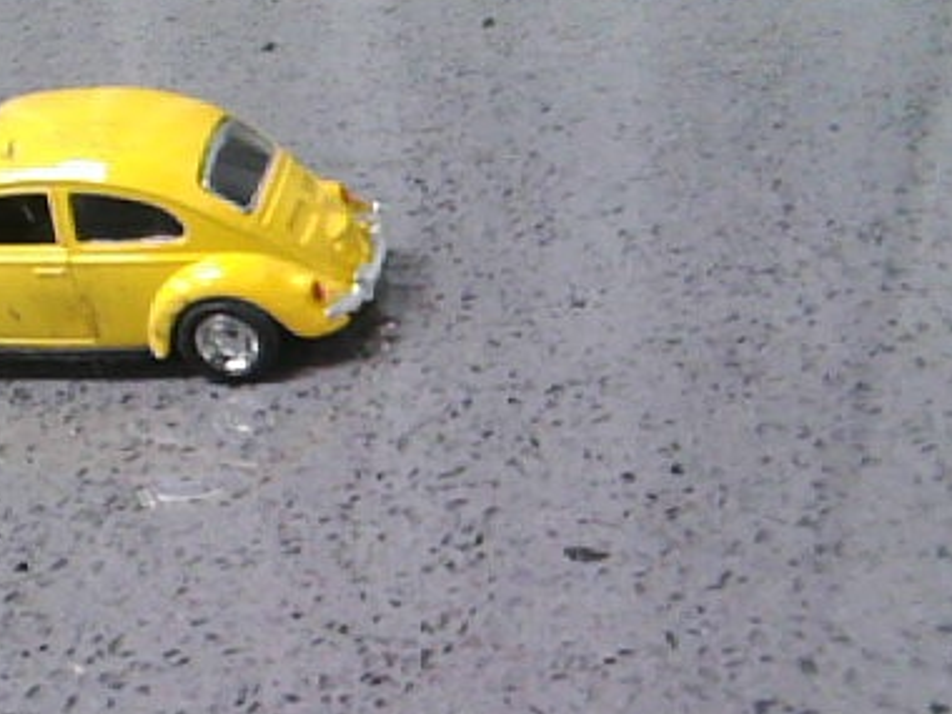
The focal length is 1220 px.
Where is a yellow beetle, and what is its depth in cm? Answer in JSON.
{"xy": [106, 221], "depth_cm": 21.0}
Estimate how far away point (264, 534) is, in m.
0.190
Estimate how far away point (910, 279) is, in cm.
22.2
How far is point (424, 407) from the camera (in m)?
0.210
